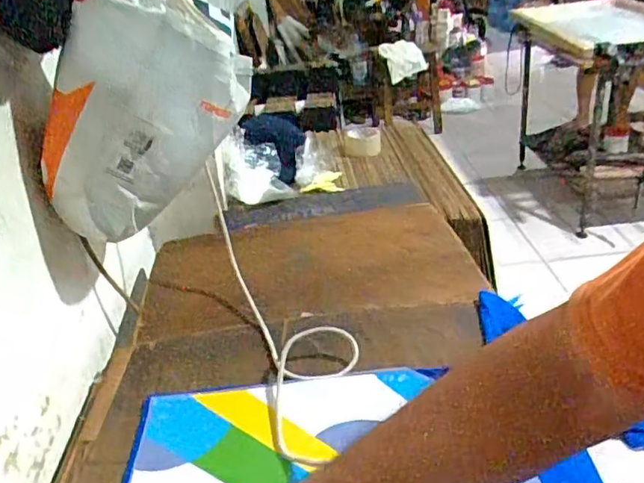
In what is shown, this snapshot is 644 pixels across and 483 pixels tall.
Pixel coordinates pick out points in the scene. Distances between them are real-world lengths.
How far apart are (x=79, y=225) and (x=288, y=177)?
0.589 metres

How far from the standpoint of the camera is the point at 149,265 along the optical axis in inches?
46.91

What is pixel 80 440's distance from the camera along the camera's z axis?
742mm

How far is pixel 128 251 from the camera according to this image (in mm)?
1159

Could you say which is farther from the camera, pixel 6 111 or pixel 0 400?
pixel 6 111

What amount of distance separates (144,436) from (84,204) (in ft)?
1.017

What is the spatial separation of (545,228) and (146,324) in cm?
210.7

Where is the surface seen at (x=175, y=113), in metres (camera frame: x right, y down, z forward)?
(-0.189, -0.165, 0.732)

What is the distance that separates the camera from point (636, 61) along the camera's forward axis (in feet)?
6.906

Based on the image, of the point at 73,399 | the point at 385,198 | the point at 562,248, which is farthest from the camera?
the point at 562,248

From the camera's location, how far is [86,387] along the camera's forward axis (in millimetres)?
872

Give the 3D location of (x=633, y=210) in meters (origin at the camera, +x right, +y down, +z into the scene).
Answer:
(1.375, -0.135, 2.486)

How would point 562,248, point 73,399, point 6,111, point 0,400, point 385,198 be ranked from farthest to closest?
point 562,248, point 385,198, point 73,399, point 6,111, point 0,400

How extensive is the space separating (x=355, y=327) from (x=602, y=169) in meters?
2.157

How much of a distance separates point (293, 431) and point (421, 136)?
943mm

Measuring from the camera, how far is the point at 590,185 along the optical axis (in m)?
2.554

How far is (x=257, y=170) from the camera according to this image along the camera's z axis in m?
1.303

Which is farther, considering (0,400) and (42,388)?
(42,388)

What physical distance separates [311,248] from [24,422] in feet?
1.787

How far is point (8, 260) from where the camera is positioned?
67.0 cm

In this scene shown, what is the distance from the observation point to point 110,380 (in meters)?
0.827

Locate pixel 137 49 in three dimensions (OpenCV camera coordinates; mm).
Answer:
(-225, -235, 694)
